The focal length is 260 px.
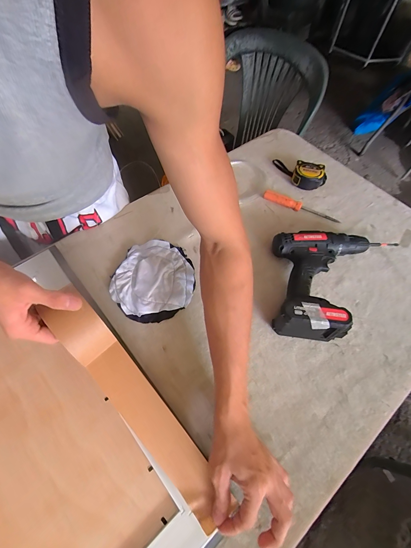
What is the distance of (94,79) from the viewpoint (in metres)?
0.165

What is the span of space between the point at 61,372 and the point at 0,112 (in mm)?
337

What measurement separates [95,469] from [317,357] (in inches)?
14.28

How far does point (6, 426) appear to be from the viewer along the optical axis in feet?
1.159

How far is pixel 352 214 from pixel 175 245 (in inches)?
16.15

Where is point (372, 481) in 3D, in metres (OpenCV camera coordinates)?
(0.654, 0.814, 1.009)

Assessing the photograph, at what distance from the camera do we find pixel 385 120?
195.1 centimetres

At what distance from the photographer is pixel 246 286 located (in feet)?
1.090

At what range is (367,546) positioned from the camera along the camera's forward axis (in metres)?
0.865

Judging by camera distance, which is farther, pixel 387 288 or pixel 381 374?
pixel 387 288

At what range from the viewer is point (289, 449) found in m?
0.365

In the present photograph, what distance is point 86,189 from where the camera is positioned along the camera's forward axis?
458mm

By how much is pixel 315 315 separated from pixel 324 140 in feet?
7.189

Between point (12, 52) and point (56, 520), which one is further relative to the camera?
point (56, 520)

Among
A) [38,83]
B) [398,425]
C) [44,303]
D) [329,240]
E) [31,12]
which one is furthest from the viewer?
[398,425]

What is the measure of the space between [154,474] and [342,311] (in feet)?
1.131

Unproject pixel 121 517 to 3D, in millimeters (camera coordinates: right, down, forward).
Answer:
(-103, 297, 314)

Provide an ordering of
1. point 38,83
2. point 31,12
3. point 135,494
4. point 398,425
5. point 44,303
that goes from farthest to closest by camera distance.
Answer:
point 398,425
point 135,494
point 44,303
point 38,83
point 31,12

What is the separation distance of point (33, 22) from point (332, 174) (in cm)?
65.9

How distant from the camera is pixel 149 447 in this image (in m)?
0.321

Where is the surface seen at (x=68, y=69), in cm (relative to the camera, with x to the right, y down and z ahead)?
(-8.5, -12.6, 15.9)

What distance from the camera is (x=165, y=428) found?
1.063 ft

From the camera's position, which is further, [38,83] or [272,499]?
[272,499]
